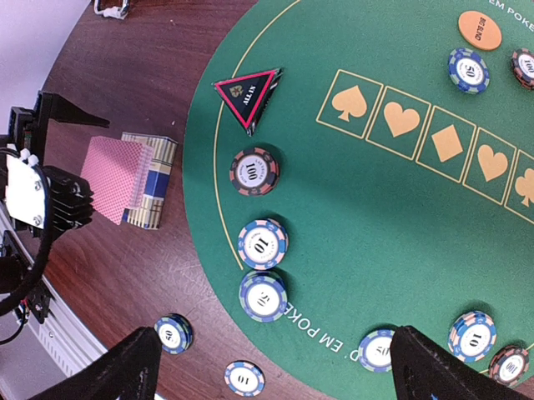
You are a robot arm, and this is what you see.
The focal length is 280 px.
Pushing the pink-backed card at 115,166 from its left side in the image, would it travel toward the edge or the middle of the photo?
the middle
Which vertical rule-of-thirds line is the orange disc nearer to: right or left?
right
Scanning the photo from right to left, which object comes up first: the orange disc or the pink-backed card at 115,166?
the orange disc
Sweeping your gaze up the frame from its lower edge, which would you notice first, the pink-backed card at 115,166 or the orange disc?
the pink-backed card
